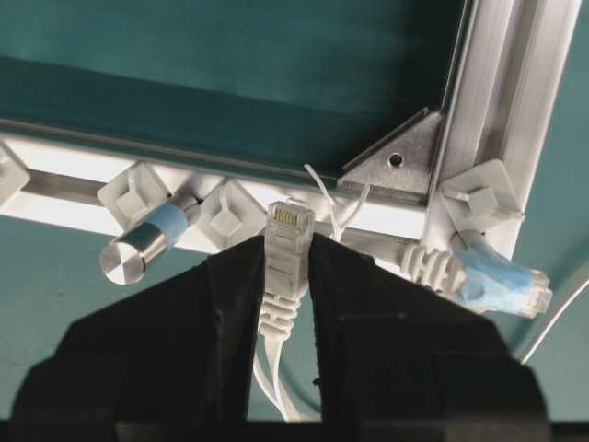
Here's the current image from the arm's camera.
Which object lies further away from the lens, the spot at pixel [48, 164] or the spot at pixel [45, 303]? The spot at pixel [45, 303]
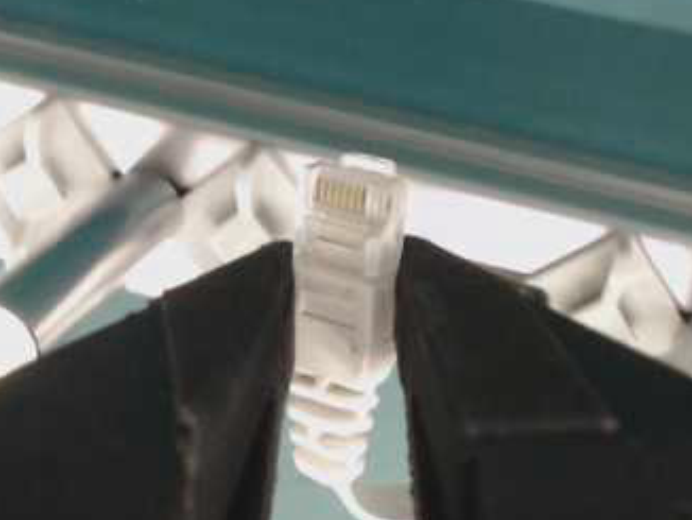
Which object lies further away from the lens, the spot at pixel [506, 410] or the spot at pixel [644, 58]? The spot at pixel [644, 58]
